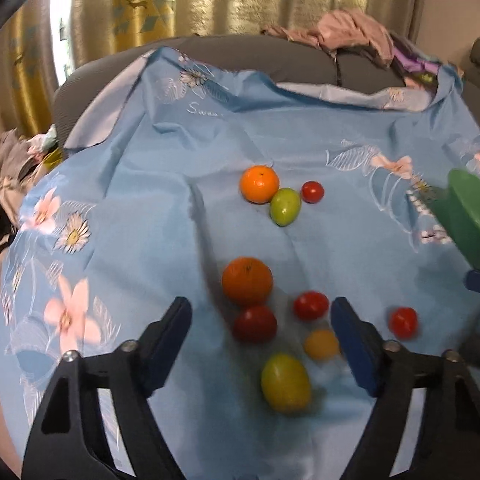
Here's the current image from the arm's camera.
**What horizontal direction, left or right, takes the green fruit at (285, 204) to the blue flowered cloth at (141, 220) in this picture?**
left

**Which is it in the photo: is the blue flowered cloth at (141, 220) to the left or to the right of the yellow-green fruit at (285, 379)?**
left

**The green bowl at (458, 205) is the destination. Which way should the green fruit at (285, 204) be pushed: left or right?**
right

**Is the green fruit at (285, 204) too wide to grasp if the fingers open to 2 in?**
no

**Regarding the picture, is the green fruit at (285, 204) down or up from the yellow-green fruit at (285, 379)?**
up

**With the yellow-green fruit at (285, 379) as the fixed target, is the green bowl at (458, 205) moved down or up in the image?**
down

